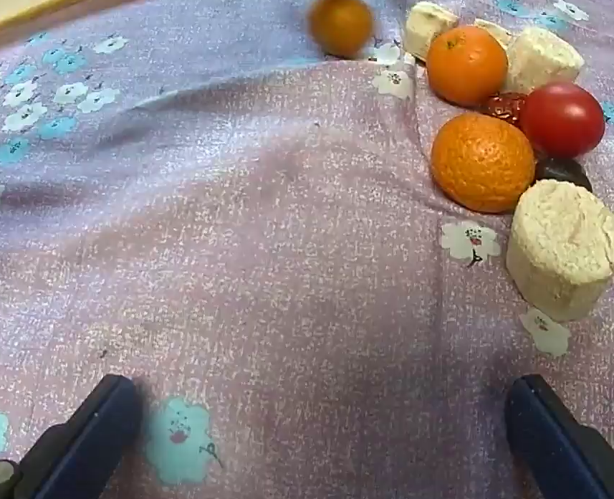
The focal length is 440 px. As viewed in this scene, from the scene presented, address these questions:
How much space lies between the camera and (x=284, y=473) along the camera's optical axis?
3.94 inches

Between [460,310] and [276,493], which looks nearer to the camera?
[276,493]

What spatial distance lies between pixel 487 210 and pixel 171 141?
0.121 metres

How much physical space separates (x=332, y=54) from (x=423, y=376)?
150 millimetres

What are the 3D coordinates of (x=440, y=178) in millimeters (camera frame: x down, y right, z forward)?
(-23, 44, 138)

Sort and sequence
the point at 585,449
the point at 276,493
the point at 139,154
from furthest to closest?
the point at 139,154 → the point at 276,493 → the point at 585,449

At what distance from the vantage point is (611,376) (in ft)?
0.354

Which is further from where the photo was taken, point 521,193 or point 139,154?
point 139,154

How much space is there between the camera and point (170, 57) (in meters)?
0.204

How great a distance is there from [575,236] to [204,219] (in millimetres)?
115

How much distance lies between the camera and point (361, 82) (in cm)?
18.0

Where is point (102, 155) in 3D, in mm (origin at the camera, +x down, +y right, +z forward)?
(-38, -84, 164)

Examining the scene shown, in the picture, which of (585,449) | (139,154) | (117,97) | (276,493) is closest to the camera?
(585,449)

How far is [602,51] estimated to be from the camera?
0.694 ft

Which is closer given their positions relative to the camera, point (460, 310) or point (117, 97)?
point (460, 310)

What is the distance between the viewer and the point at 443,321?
122 millimetres

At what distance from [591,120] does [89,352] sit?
184 mm

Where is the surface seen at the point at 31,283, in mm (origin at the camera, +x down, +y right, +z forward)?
(12, -96, 131)

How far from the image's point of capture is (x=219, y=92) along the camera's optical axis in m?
0.182

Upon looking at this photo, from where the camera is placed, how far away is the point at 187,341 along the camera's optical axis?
0.120m

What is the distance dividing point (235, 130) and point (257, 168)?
24 mm

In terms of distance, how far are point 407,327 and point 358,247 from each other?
3.0cm

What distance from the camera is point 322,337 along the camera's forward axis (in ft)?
0.396
